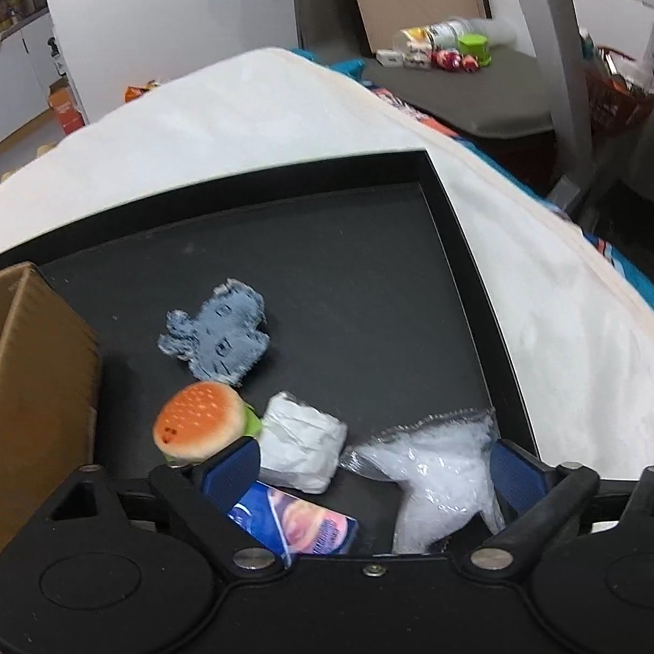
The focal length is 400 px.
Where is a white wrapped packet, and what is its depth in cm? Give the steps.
Location: (301, 442)
Endpoints: (260, 431), (339, 459)
Size in the image = sqrt((339 - 260)^2 + (459 - 431)^2) = 84 px
Actual size ≈ 3.8 cm
Depth = focal length * actual size / size in the image = 400 * 3.8 / 84 = 18.1 cm
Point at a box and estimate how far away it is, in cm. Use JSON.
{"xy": [38, 378], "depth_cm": 14.5}
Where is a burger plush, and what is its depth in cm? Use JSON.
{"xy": [199, 421], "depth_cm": 17.1}
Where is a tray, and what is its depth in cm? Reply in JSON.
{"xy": [363, 257], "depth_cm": 25.9}
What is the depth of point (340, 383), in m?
0.217
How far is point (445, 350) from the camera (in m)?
0.227
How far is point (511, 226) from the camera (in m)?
0.264
